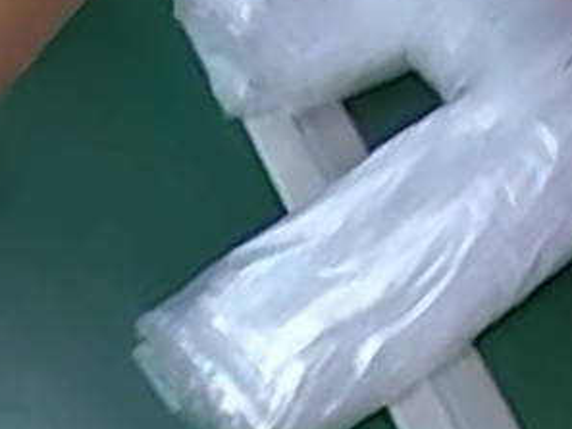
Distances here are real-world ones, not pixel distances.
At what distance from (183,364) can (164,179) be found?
0.121m

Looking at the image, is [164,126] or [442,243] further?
[164,126]

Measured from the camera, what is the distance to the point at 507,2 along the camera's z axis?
1.641ft

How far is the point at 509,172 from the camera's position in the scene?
1.675ft

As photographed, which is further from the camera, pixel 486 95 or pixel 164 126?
pixel 164 126

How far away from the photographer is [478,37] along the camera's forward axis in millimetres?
528

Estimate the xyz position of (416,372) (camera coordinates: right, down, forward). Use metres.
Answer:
(0.049, 0.059, 0.514)

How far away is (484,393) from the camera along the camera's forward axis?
0.520 metres

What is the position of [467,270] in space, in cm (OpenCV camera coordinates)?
(6.6, 2.1, 50.4)

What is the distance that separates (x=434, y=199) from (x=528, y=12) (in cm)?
7.7

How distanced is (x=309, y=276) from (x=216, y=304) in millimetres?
35

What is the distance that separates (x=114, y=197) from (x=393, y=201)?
138 mm

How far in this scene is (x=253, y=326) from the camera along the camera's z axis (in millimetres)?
505

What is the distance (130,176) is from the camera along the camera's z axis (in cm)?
59.5

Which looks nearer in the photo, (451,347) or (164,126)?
(451,347)

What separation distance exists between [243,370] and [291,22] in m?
0.141

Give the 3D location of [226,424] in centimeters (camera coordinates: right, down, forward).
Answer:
(-2.1, 7.4, 49.8)

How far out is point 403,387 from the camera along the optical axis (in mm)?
518

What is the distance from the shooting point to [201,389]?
50.0cm

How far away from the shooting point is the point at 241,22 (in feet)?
1.807
